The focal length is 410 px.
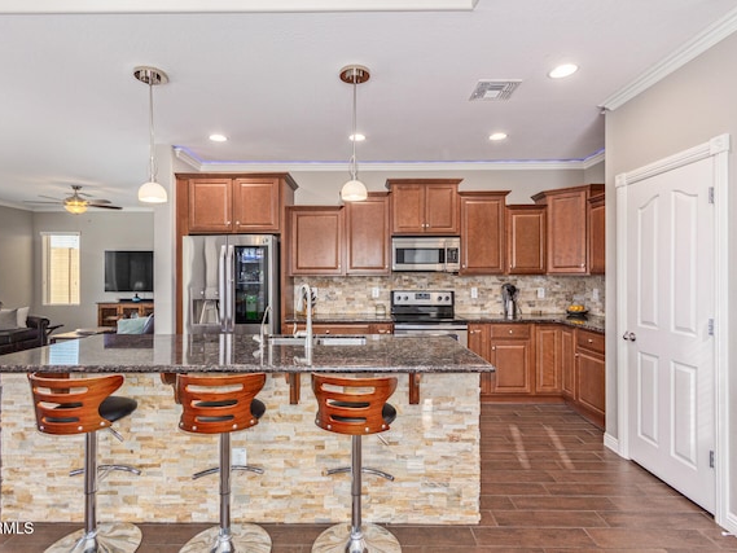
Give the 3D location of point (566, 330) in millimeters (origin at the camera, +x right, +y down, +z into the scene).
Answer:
(2046, 563, 4351)

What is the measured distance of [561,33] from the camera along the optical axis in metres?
2.34

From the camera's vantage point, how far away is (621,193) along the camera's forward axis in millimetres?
3154

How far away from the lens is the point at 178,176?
13.8ft

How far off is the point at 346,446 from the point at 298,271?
265 cm

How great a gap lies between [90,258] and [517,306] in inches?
323

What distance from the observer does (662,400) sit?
2746mm

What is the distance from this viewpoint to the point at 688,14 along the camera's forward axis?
7.32 ft

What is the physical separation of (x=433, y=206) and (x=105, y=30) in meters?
3.30

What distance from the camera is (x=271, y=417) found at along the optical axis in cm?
235

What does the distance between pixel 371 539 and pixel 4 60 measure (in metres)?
3.55

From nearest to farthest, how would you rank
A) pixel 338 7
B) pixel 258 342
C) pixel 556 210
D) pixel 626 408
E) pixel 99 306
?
pixel 338 7 → pixel 258 342 → pixel 626 408 → pixel 556 210 → pixel 99 306

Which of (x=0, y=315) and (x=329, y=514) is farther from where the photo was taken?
(x=0, y=315)

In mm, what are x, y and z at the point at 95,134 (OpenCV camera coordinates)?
(-2608, -1358, 3862)

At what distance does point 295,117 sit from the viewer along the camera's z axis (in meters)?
3.47

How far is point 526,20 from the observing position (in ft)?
7.28

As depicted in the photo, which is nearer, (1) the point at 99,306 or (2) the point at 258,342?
(2) the point at 258,342

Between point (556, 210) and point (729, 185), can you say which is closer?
point (729, 185)

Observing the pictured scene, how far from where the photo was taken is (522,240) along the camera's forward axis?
4740 millimetres

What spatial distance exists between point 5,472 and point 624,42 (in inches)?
171

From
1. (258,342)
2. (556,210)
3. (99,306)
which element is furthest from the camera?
(99,306)

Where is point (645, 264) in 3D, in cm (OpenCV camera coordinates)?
(190, -8, 290)

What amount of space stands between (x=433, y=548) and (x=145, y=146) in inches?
173
